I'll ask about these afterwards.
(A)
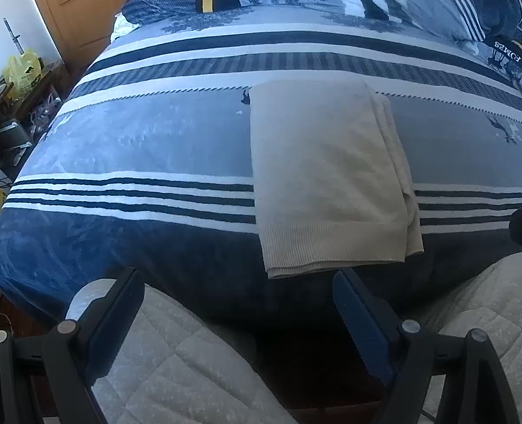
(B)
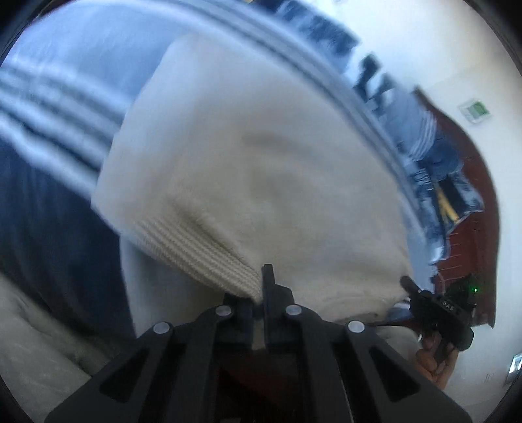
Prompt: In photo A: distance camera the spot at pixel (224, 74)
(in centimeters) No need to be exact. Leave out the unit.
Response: 56

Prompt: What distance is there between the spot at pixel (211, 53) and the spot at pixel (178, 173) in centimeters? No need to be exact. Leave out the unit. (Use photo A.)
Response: 44

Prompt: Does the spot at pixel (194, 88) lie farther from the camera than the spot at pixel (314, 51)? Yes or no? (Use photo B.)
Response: no

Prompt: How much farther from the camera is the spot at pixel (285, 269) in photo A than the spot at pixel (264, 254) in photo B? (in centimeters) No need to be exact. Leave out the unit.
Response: 15

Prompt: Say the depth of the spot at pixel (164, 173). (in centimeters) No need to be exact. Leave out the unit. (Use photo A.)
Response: 41

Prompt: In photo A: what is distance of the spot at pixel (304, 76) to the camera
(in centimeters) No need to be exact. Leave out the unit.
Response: 53

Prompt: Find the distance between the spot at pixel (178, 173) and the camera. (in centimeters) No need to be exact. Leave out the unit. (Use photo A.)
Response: 40

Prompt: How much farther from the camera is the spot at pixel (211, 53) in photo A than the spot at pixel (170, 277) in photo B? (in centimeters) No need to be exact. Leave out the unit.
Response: 52

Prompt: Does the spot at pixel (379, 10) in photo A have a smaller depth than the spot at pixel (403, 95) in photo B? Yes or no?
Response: no

